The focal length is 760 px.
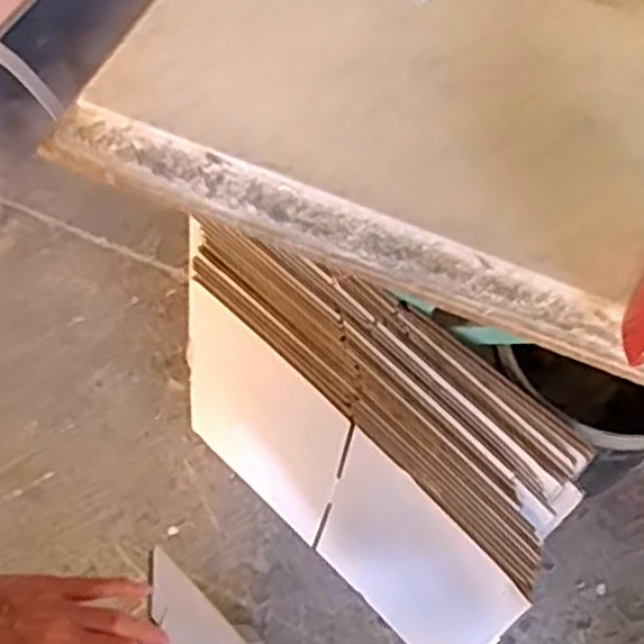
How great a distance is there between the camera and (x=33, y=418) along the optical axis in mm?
1444

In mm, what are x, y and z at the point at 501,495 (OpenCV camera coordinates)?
(222, 214, 919)

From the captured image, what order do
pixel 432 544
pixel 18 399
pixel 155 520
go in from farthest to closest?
pixel 18 399
pixel 155 520
pixel 432 544

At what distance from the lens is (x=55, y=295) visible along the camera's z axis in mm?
1598

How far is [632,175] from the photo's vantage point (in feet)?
2.077

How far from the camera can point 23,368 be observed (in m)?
1.516

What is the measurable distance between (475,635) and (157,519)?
0.586 meters

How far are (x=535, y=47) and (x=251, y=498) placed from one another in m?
0.906

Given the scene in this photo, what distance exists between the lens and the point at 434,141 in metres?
0.652

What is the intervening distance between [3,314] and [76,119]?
0.979 meters

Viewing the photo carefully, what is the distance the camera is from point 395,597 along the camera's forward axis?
1181 mm

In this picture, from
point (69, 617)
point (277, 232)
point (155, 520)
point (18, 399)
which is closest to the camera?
point (69, 617)

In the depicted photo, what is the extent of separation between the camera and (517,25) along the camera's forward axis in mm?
717

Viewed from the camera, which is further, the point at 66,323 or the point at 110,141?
the point at 66,323

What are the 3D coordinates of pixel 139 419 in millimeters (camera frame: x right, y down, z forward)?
(-335, 182, 1433)

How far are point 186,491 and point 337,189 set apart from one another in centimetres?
86.1

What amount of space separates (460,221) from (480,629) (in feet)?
2.197

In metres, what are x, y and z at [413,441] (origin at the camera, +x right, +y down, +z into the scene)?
(0.118, 0.154, 0.972)

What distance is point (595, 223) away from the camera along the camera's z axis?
0.618m

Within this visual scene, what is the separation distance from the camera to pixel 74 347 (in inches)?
60.14

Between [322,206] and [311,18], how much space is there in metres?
0.206

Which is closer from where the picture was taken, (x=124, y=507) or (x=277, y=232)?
(x=277, y=232)
